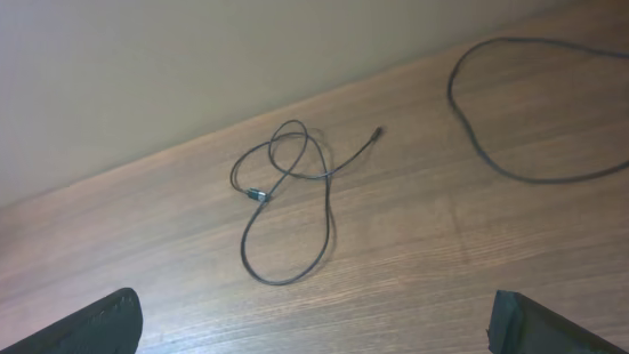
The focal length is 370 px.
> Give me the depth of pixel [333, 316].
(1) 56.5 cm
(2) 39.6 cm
2
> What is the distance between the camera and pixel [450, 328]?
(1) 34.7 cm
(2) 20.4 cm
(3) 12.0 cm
1
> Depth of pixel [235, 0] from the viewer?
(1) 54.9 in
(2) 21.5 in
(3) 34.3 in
2
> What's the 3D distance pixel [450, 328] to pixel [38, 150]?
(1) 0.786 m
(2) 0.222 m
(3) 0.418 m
1
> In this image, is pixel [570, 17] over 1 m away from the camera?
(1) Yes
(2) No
2
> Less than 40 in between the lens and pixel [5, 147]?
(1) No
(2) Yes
2
